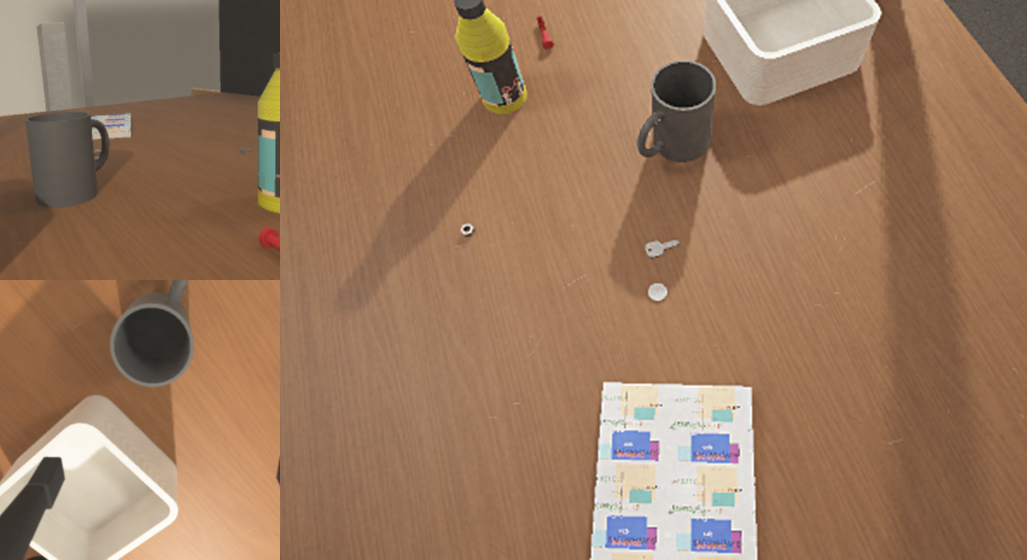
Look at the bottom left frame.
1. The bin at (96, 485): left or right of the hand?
Left.
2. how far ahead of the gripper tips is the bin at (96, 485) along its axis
About 0.275 m.
